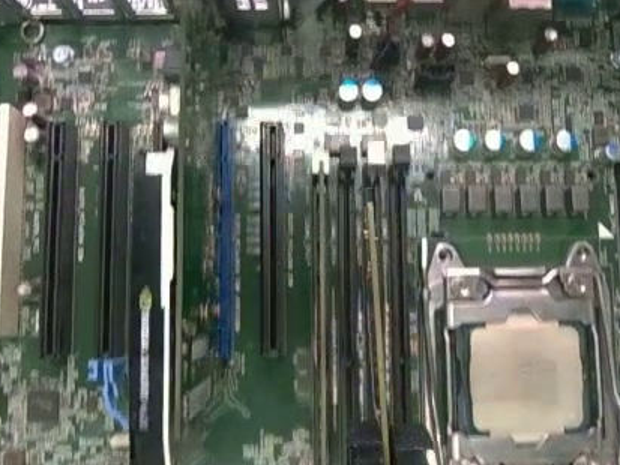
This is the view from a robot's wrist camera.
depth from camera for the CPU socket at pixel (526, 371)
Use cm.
roughly 22.3 centimetres
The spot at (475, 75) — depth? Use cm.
roughly 24.1 centimetres
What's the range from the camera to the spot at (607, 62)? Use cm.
roughly 24.1 centimetres
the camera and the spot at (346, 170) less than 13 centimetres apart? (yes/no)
no
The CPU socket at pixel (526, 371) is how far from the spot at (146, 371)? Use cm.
roughly 14.0 centimetres
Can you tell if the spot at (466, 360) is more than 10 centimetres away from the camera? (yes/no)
yes
